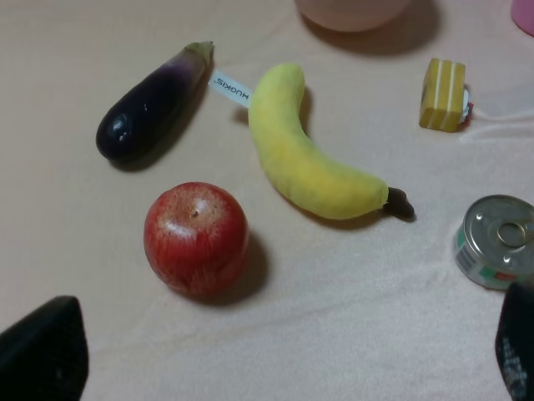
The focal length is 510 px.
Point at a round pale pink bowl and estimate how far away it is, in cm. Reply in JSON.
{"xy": [350, 12], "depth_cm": 48.8}
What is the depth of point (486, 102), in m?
0.48
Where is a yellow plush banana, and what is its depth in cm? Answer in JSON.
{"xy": [300, 164], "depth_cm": 38.8}
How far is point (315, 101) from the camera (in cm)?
48.6
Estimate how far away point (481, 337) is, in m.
0.36
